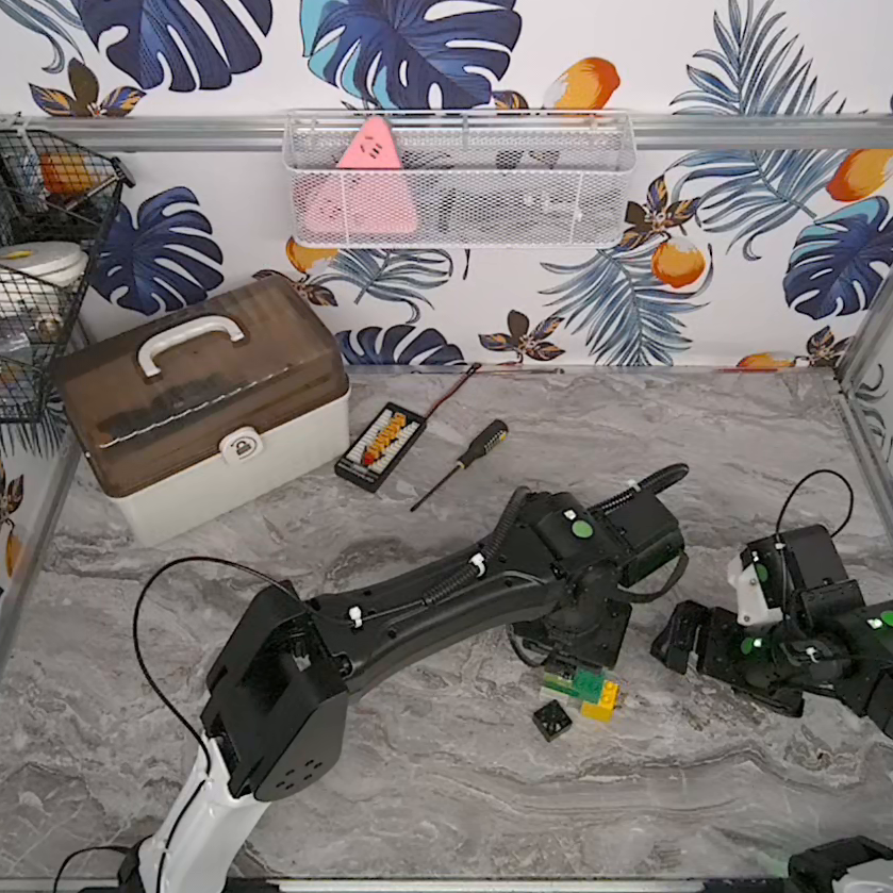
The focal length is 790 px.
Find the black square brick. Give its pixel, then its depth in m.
(550, 722), 0.872 m
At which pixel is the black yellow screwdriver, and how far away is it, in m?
(483, 443), 1.116 m
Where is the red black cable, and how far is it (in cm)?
(472, 370), 123.4 cm
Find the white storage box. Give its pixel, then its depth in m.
(195, 414), 0.901 m
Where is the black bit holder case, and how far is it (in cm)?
(380, 445), 111.4 cm
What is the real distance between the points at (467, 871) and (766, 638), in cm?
38.0
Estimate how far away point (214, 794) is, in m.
0.555
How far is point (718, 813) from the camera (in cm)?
83.2
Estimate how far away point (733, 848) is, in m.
0.810
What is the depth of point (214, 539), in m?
1.043
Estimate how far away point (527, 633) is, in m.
0.742
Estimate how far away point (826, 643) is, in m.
0.573
